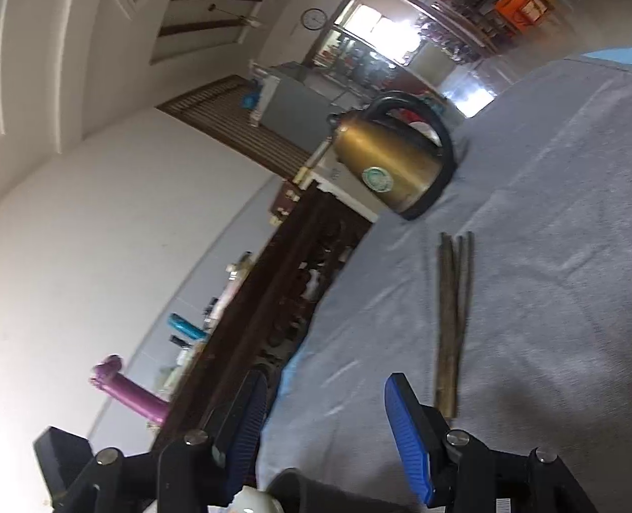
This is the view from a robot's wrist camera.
From where this photo was taken, how far away is the surface at (186,53), in metres? Just the number. 2.661
From where this photo was taken, how far away is the surface at (350,260), in metres? Just the number. 0.764
From where this photo was taken, how far away is the surface at (551,251), in metres? Just the number. 0.202
From where this photo was taken, how far away is the surface at (361,132), in metres? Just the number. 0.491
